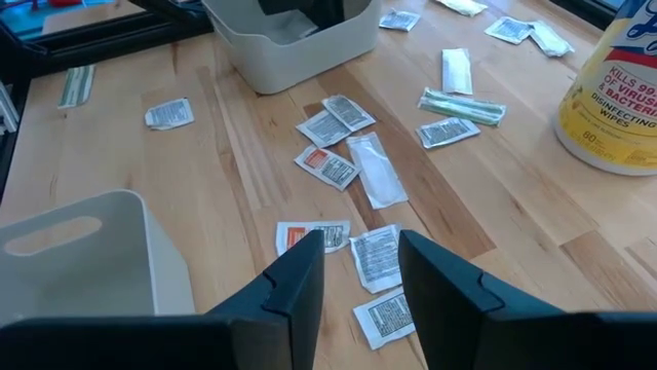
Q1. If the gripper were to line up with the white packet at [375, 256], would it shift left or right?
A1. The answer is right.

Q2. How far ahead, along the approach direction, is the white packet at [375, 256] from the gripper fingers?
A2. It's 0.137 metres.

